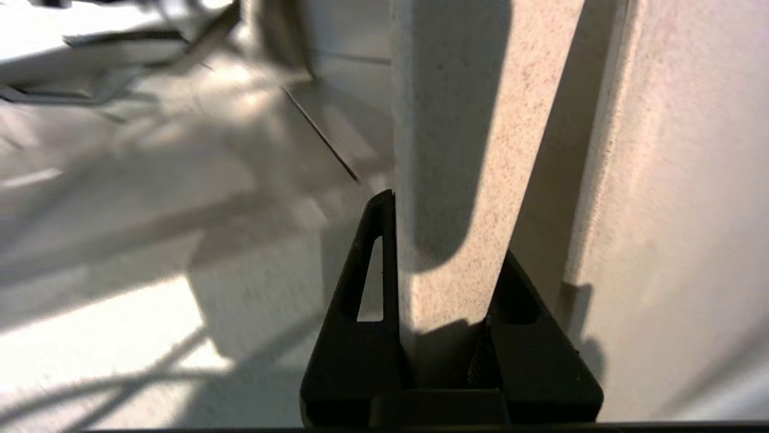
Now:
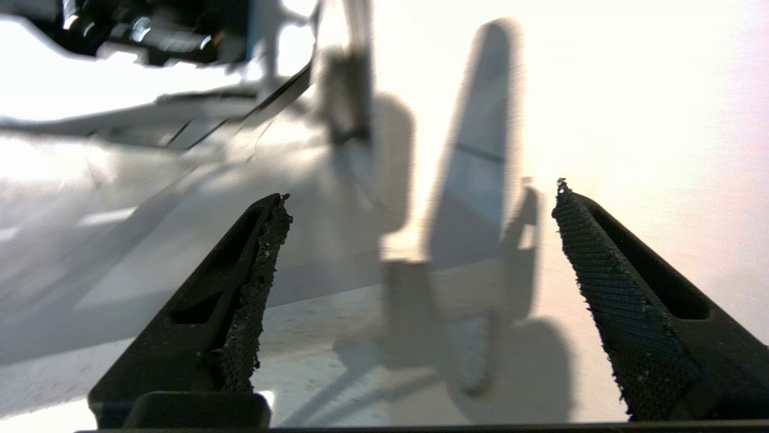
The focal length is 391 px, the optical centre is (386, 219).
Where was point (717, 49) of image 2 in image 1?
out of view
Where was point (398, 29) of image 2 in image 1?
out of view
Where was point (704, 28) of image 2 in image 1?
out of view
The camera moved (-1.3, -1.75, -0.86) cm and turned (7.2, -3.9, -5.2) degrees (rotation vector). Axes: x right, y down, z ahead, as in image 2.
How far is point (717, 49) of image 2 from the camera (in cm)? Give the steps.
Match in image 1: out of view, so can't triangulate
Depth ≈ 13.9 cm
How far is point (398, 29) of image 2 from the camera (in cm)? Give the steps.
Match in image 1: out of view, so can't triangulate
Depth ≈ 12.6 cm
